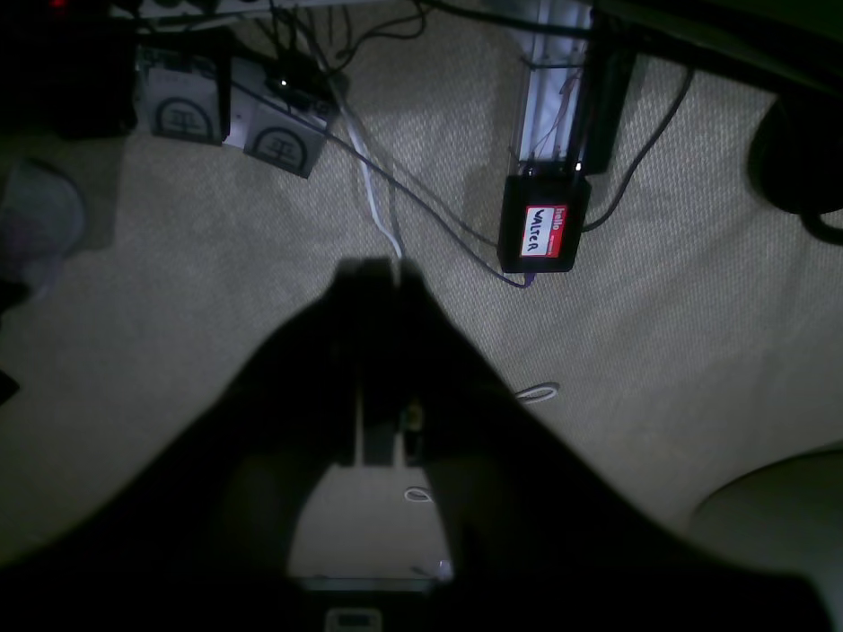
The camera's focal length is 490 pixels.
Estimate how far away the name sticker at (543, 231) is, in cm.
66.6
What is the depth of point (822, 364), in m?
0.857
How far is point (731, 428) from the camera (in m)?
0.968
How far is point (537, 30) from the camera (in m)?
0.542
